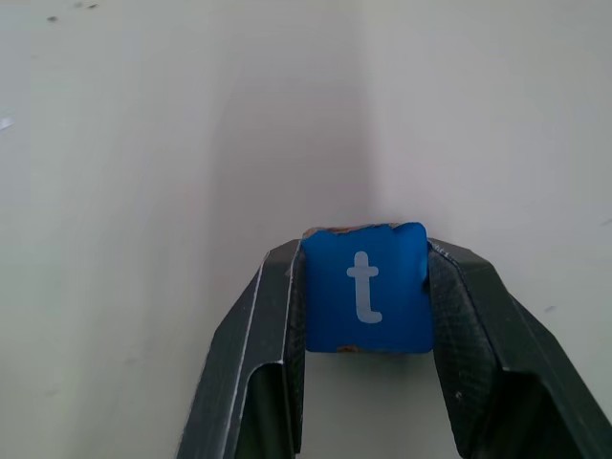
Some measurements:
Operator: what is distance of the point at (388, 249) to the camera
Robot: 3.7 in
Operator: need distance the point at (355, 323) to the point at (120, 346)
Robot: 2.7 in
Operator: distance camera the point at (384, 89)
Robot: 4.8 in
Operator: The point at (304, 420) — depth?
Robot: 3.5 in
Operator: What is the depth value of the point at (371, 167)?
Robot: 4.5 in
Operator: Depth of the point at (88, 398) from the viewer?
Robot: 4.2 in
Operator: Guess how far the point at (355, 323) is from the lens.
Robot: 3.6 in
